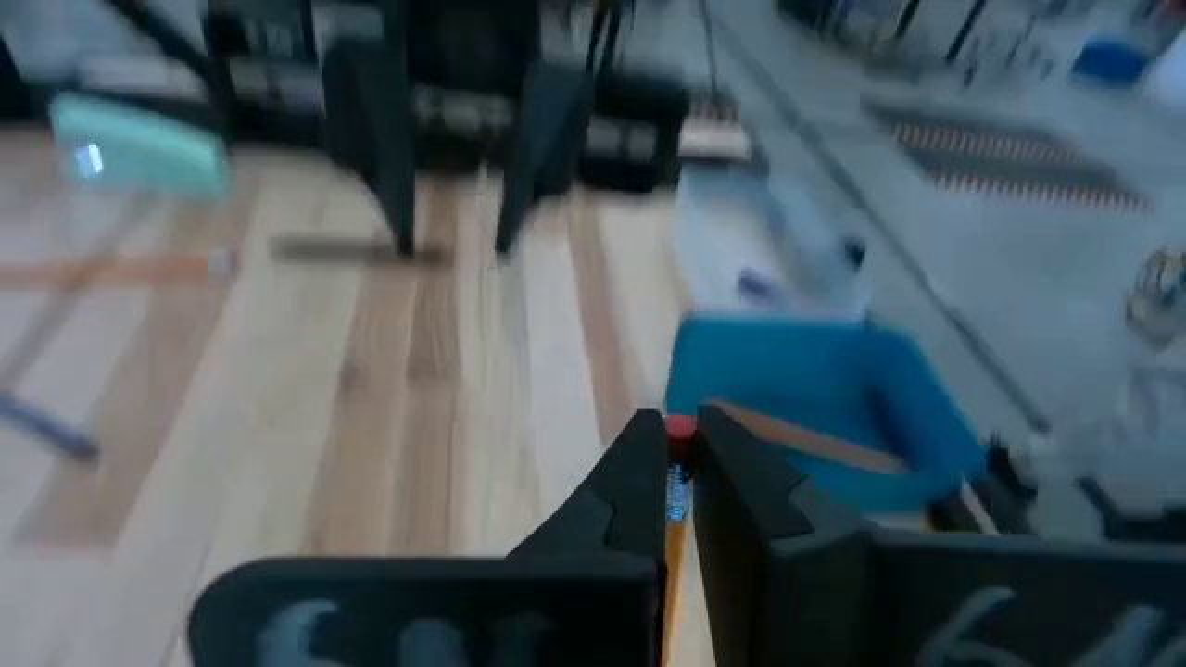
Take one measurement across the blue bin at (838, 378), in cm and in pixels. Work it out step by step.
Actual span ≈ 20.9 cm
Opposite edges: (685, 322), (978, 472)
Apparent span = sqrt((978 - 685)^2 + (472 - 322)^2) = 329 px
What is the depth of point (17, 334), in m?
0.378
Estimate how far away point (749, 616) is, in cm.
7.1
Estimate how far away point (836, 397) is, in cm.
48.3
